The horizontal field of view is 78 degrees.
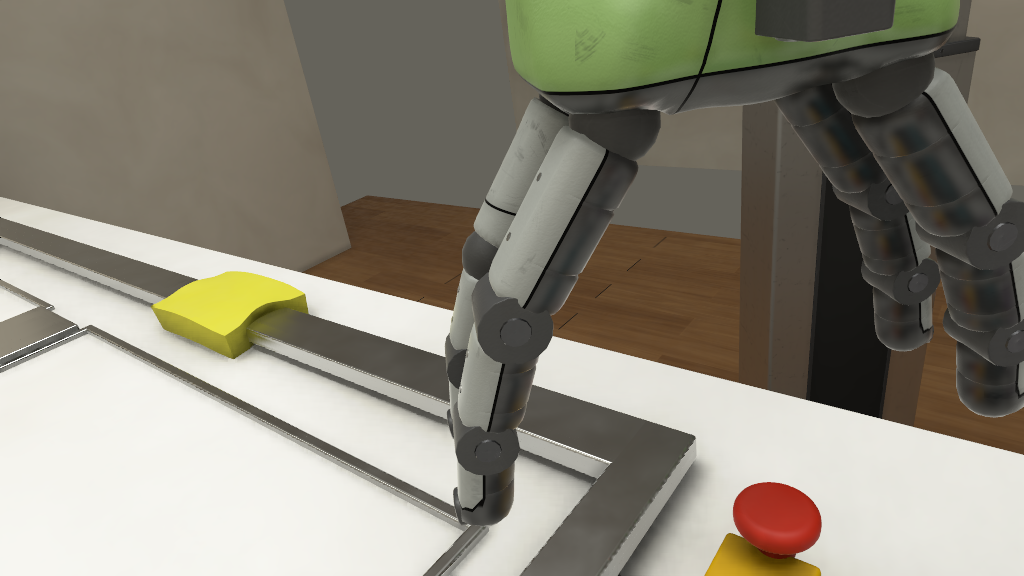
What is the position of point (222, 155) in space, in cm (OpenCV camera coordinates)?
(-126.4, -57.8, 277.3)

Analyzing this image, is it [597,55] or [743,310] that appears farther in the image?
[743,310]

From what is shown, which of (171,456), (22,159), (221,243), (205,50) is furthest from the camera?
(221,243)

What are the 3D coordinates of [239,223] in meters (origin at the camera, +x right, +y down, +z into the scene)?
(-1.238, -0.293, 2.886)

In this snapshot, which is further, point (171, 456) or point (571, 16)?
point (171, 456)

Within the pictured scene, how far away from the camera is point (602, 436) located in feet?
1.105

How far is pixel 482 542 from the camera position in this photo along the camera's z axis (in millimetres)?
310

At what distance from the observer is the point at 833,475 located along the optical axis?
0.316m

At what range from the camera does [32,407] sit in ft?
1.615

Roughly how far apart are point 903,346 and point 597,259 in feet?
8.604

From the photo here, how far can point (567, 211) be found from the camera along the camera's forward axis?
5.21 inches

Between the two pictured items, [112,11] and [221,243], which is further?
[221,243]

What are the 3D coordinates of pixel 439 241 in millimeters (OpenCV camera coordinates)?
(-377, -242, 3303)

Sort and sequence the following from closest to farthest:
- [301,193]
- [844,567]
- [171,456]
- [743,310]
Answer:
[844,567] < [171,456] < [743,310] < [301,193]

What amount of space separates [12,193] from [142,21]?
0.799 metres

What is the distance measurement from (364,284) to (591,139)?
9.504 feet

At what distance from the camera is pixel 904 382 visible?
107.1 centimetres

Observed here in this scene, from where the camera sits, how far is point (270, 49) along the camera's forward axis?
286.7 cm

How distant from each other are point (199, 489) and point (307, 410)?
8.2cm

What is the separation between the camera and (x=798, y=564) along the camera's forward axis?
0.652 feet

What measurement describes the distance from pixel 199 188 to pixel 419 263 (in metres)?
1.006

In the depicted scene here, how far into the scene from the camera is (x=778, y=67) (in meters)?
0.120

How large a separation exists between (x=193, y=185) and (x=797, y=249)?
252.7 cm
